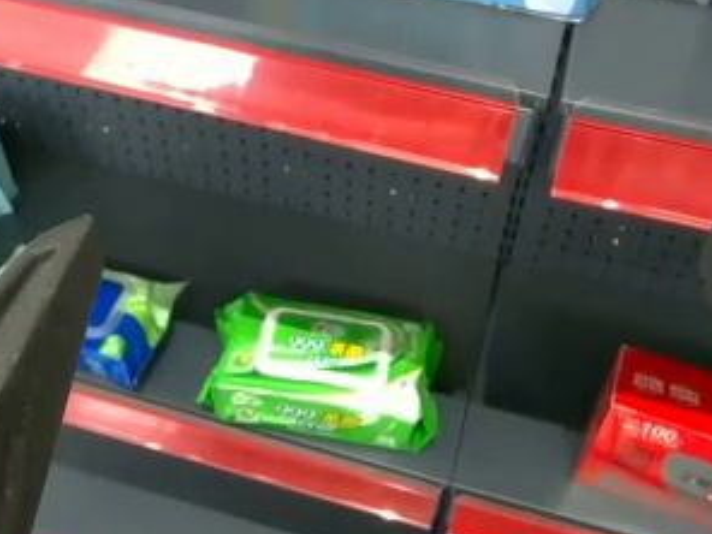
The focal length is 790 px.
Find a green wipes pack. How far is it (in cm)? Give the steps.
Location: (318, 366)
Edge pixels: (220, 353), (429, 390)
Size in pixels = √((429 − 220)² + (390 − 353)²) = 212 px
Physical size ≈ 17.6 cm
Depth = focal length × physical size / size in pixels = 790 × 17.6 / 212 = 65.6 cm
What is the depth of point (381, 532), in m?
0.97
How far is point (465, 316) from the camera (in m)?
0.73
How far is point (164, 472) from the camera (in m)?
1.02
